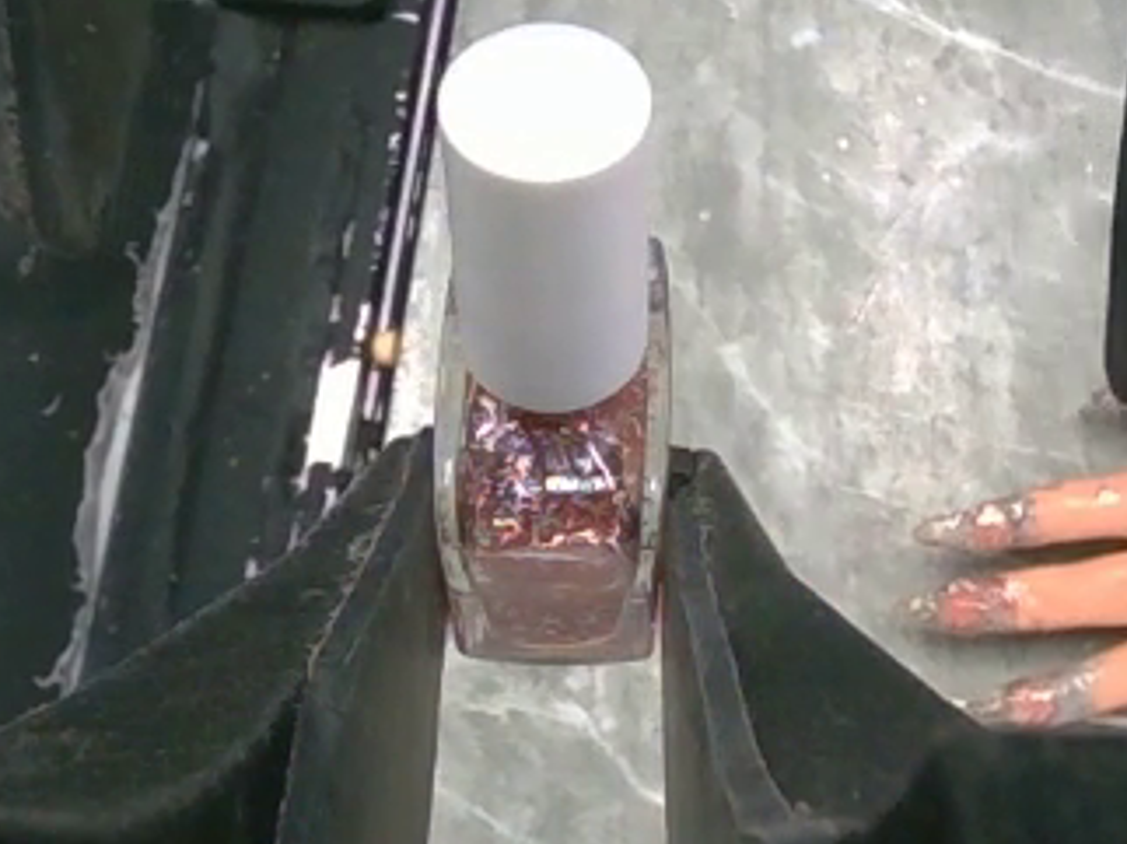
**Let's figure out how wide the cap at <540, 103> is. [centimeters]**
I'd say 1.4cm.

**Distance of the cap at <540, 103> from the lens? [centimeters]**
About 10.8cm from the camera.

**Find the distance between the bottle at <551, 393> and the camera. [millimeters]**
It's 124mm away.

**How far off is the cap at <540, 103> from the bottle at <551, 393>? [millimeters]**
27mm or so.

